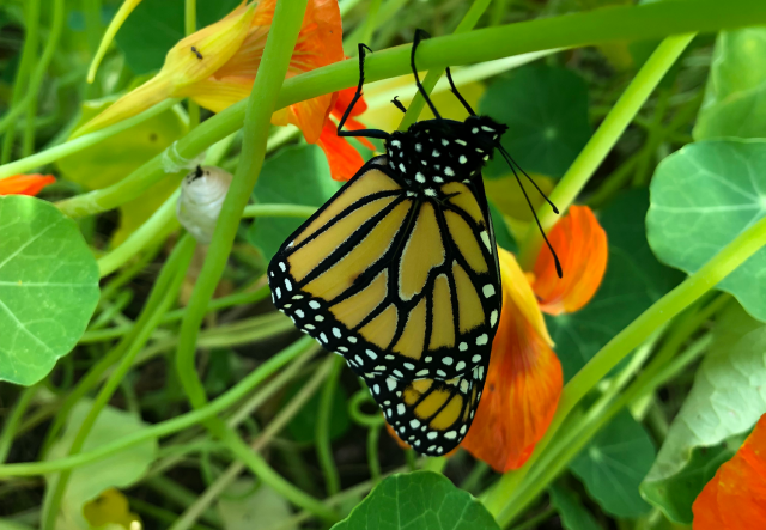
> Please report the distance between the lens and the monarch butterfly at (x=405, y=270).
14.9 cm
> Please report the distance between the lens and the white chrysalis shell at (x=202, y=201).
14.2 cm
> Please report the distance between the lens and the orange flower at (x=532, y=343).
14.7 cm
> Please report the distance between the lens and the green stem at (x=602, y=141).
15.7 cm
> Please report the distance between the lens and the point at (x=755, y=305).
14.9 cm
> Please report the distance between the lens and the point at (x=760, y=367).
15.7 cm
